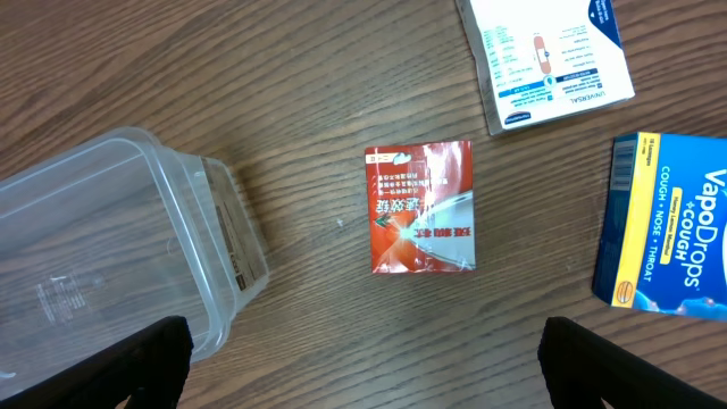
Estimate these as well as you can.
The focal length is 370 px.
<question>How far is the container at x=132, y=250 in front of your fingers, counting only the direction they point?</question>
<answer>~7.6 inches</answer>
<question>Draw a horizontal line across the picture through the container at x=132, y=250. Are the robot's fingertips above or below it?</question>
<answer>below</answer>
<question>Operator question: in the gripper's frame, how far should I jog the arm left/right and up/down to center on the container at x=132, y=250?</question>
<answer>left 7.7 inches; down 3.7 inches</answer>
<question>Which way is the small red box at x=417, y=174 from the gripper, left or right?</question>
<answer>right</answer>
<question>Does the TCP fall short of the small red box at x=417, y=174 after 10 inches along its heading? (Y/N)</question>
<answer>N</answer>
